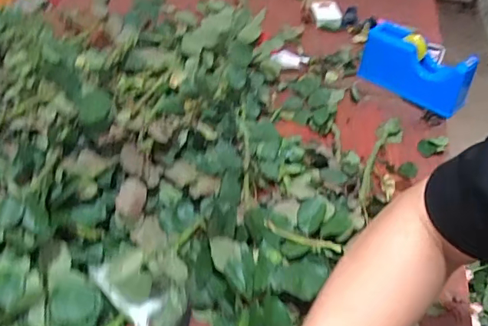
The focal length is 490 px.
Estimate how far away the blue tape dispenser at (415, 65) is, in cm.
90.3
